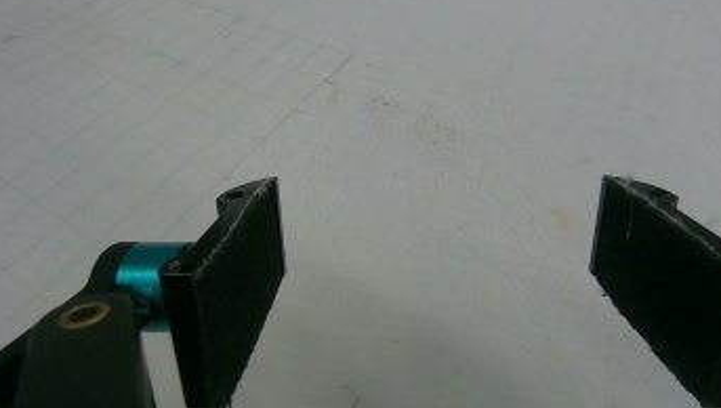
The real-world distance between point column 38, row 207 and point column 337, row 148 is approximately 122mm.
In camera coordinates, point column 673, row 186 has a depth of 172mm.
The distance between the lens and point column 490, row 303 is 149mm.
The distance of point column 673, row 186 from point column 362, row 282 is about 129mm.
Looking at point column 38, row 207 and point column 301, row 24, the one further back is point column 301, row 24.
